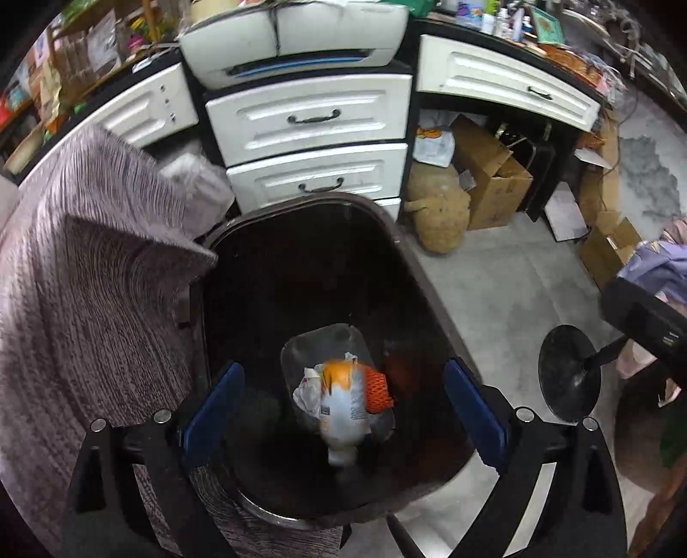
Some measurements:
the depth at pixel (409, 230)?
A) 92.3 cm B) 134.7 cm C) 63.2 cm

A) 92.3 cm

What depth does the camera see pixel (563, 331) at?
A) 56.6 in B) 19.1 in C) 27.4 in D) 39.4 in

C) 27.4 in

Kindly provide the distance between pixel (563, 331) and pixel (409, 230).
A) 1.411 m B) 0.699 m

B) 0.699 m

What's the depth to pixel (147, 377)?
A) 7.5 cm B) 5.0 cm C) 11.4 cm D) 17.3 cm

C) 11.4 cm

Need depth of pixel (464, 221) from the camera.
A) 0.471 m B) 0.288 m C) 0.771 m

C) 0.771 m

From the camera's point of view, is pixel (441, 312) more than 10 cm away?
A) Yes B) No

A) Yes

